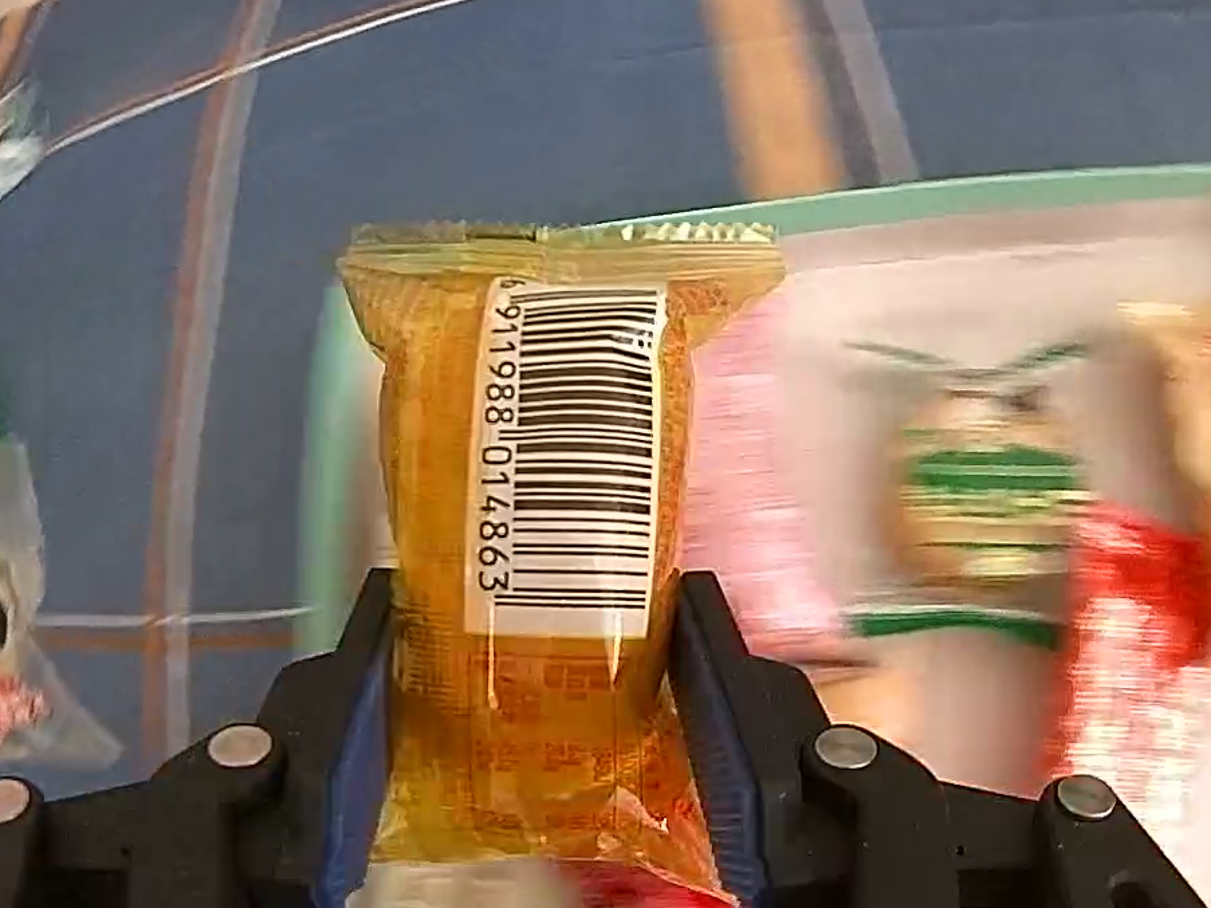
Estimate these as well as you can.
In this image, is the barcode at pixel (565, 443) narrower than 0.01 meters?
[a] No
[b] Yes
[a] No

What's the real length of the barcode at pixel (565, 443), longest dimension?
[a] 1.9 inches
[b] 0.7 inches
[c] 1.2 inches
[a] 1.9 inches

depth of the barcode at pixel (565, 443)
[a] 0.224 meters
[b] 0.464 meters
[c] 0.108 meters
[c] 0.108 meters

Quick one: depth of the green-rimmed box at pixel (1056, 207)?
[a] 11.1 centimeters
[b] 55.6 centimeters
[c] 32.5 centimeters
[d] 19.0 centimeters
[d] 19.0 centimeters

